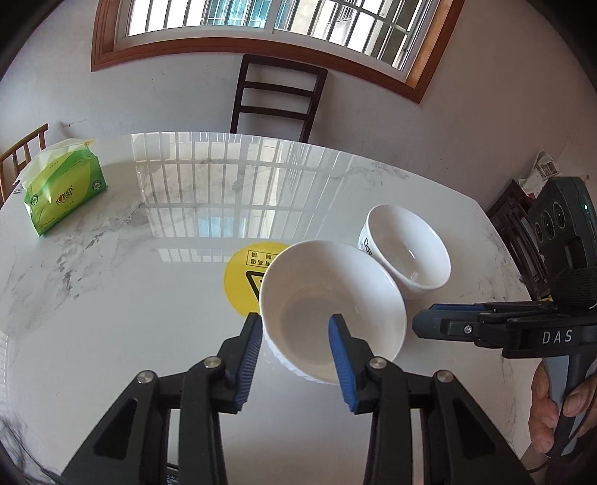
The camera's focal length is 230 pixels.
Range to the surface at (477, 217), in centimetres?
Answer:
Estimated at 49.1 centimetres.
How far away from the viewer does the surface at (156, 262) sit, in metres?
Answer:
Approximately 0.203 metres.
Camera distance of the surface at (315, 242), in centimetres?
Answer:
Roughly 18.1 centimetres from the viewpoint.
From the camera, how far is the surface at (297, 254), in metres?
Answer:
It's 0.178 metres away.
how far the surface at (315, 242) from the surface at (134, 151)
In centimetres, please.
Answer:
About 37.1 centimetres, straight-line.
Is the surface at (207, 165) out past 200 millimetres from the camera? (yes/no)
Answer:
yes
